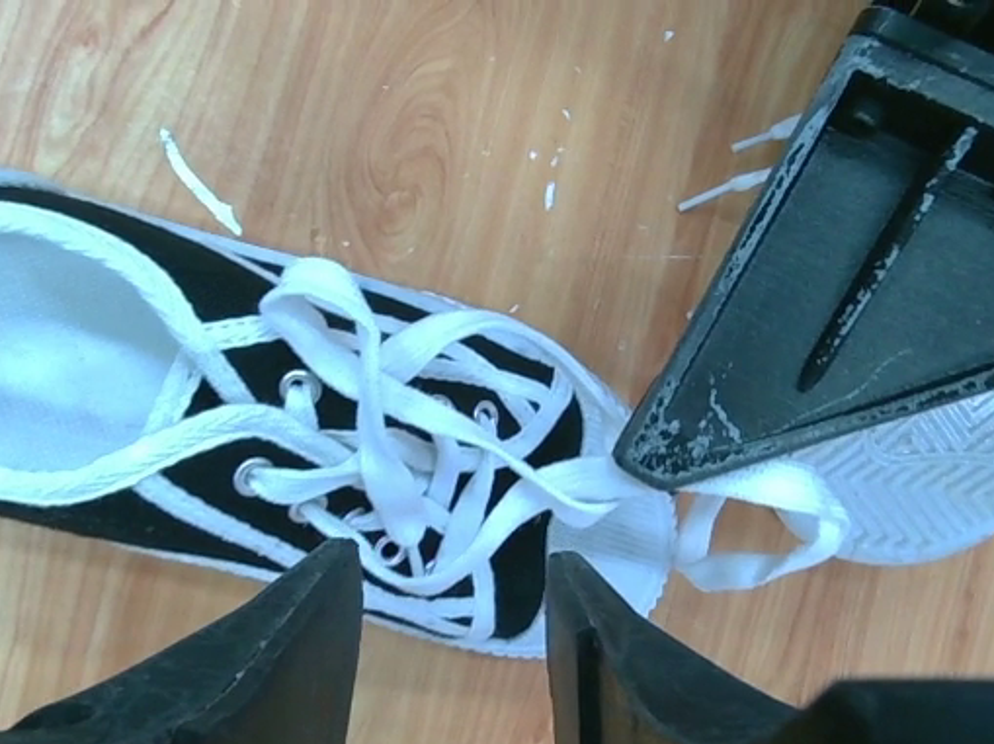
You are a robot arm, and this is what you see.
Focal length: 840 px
Tool tip moves 8.5 cm along its heading. Still short of the shoe near [57, 362] afterwards? (Y/N) N.
Is the pointing axis of your fingers within 5 cm of the shoe near [57, 362]? (Y/N) N.
